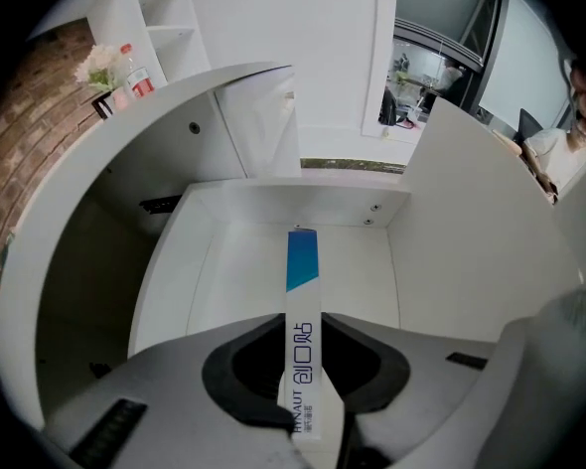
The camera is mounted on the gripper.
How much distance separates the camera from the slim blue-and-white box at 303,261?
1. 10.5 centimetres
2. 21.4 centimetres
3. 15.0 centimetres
1

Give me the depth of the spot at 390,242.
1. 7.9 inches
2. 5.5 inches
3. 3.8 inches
1

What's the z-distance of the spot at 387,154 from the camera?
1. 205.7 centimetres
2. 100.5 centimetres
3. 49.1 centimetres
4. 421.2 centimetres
2

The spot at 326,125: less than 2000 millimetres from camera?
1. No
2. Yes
2

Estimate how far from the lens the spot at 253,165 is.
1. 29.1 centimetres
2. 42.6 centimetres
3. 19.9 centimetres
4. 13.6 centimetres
3

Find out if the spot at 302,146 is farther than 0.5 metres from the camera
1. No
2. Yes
2

